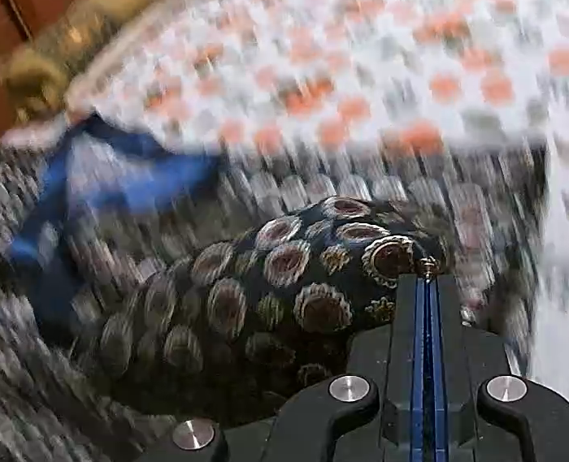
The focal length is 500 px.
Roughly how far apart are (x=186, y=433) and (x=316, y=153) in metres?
0.238

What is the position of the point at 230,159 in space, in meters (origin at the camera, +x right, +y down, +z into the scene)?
(-0.036, -0.045, 0.325)

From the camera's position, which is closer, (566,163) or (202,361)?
(202,361)

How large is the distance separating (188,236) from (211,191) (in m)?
0.035

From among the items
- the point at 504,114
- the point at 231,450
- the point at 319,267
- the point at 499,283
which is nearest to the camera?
the point at 231,450

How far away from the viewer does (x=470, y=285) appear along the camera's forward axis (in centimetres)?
20.0

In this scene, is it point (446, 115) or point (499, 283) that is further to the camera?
point (446, 115)

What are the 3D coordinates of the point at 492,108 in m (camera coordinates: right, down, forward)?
(0.118, -0.070, 0.267)

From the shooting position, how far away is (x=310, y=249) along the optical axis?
0.476 ft

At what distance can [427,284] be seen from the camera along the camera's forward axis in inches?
4.53

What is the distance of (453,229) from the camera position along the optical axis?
222 millimetres

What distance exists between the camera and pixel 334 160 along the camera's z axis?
0.288 meters

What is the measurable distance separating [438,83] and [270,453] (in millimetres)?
283

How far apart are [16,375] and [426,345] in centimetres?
25.7

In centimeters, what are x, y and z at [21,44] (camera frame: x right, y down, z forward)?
(-64.8, -39.3, 102.0)

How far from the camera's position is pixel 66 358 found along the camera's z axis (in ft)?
0.843

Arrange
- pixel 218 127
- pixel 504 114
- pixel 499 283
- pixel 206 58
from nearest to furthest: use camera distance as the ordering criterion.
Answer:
pixel 499 283
pixel 504 114
pixel 218 127
pixel 206 58

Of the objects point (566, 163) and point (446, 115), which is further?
point (446, 115)

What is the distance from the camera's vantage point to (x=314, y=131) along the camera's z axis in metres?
0.315

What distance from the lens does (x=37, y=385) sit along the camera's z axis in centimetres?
25.2

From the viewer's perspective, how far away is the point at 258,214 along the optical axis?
281 millimetres

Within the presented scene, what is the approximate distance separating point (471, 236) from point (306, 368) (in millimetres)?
114

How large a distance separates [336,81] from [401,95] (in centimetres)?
5.8
